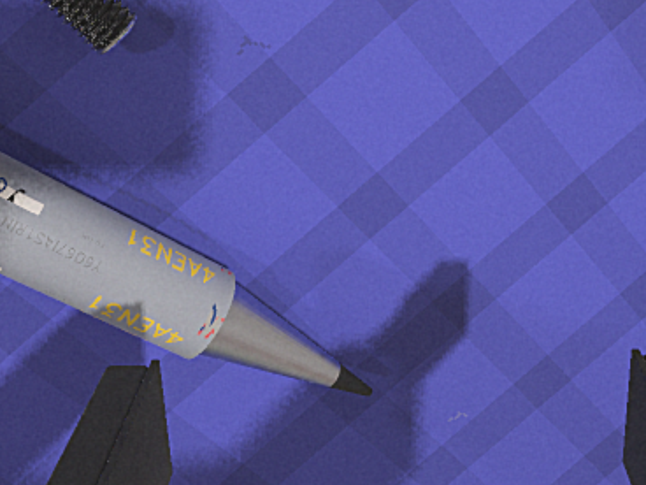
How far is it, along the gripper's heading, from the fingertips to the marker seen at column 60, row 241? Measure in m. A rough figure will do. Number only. 0.03
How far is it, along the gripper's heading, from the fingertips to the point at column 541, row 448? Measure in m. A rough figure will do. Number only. 0.07
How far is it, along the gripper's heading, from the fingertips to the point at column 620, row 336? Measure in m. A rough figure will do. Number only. 0.07
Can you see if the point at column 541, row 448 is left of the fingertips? No
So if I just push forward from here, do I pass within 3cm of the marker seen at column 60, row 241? No
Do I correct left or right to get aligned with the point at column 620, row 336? right
